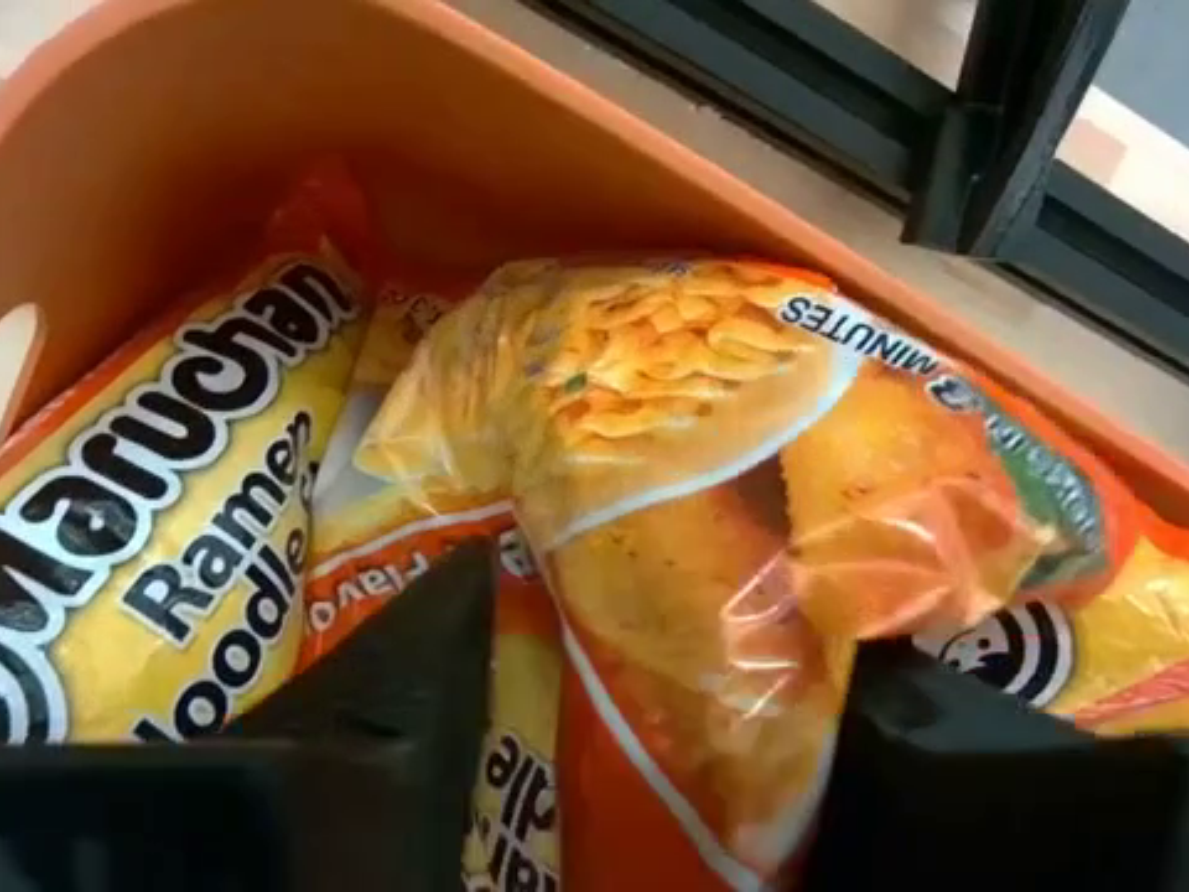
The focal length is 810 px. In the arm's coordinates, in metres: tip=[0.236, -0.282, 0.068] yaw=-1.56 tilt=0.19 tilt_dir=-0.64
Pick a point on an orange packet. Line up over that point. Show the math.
Orange packet: at (714, 472)
Where the gripper would land: (611, 581)
Gap right in the picture: about 0.003 m
Gap up in the picture: about 0.023 m
Picture right, in the arm's axes = (cos(yaw), sin(yaw)) = (cos(-1.56), sin(-1.56)) = (0.011, -1.000)
Picture up, in the arm's axes = (-sin(yaw), cos(yaw)) = (1.000, 0.011)
Move = gap right * picture right + gap up * picture up = 0.003 * (0.011, -1.000) + 0.023 * (1.000, 0.011) = (0.023, -0.003) m
Target = tip + move = (0.236, -0.282) + (0.023, -0.003) = (0.259, -0.285) m
Length of the move = sqrt(0.023^2 + (-0.003)^2) = 0.023 m
Lined up before moving (within 0.02 m)? 0.023 >= 0.02, so no
